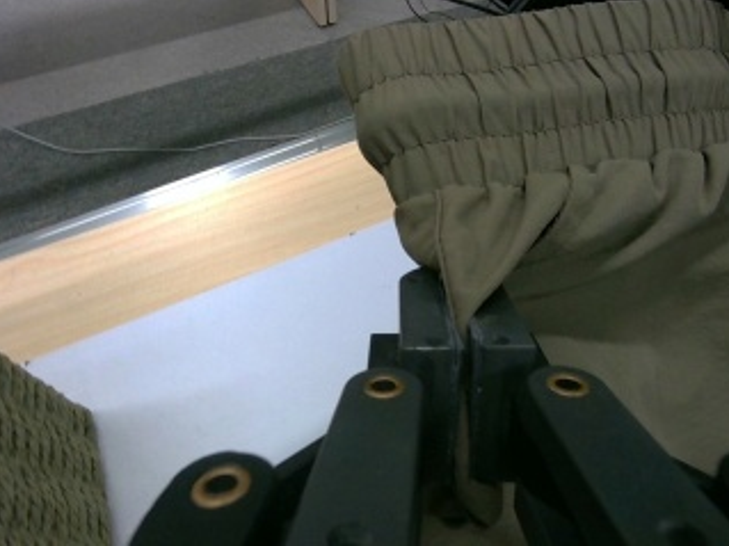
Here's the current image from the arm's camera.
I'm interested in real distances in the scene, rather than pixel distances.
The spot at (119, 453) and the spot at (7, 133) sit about 143 centimeters from each other.
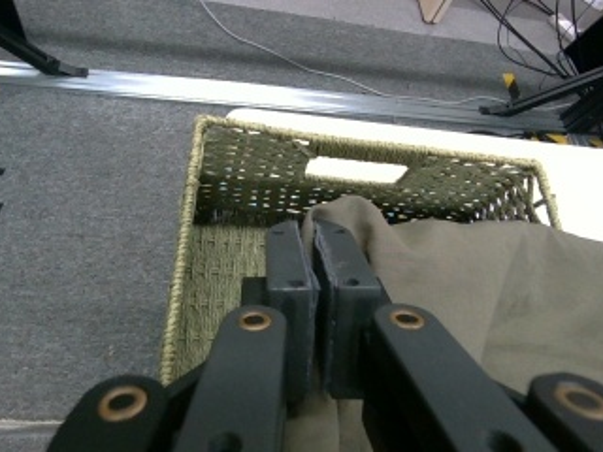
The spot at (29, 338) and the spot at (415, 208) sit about 88 centimeters from each other.
